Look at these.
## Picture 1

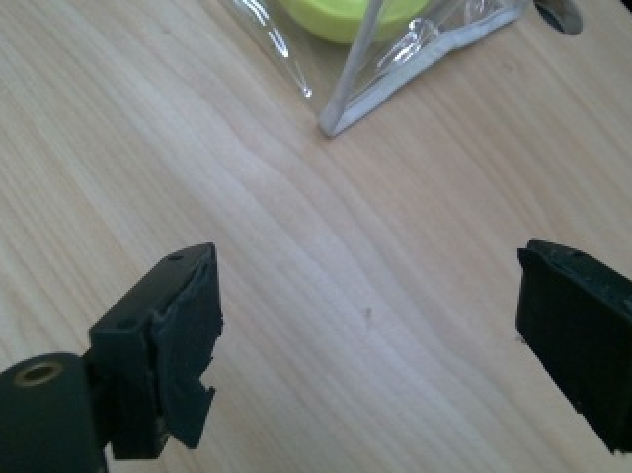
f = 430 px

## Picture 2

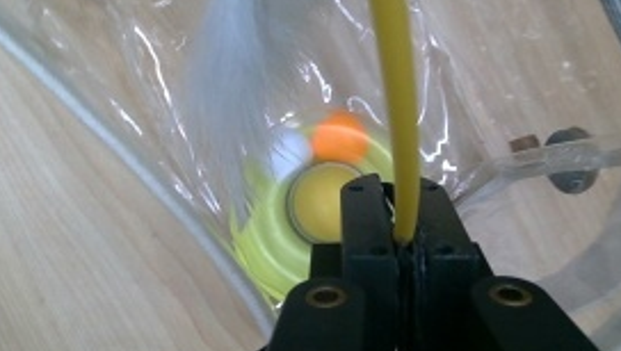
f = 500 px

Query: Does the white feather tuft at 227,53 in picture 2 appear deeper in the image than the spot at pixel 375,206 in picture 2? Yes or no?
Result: yes
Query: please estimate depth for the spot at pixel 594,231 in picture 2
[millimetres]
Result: Somewhere near 355 millimetres.
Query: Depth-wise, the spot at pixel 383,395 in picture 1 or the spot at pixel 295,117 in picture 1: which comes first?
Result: The spot at pixel 383,395 in picture 1, I think.
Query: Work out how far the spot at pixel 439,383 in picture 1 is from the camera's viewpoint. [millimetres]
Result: Roughly 187 millimetres from the viewpoint.
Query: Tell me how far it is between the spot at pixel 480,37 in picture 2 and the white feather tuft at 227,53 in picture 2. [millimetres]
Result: Best guess: 179 millimetres.
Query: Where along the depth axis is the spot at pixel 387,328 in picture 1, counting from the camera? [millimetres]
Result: Its depth is about 189 millimetres.
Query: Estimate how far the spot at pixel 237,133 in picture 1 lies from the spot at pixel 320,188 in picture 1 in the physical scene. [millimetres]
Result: Somewhere around 46 millimetres.
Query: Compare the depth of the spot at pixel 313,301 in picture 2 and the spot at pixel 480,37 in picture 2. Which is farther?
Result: The spot at pixel 480,37 in picture 2 is the more distant one.
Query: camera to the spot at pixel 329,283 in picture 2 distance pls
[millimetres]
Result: That's 76 millimetres.
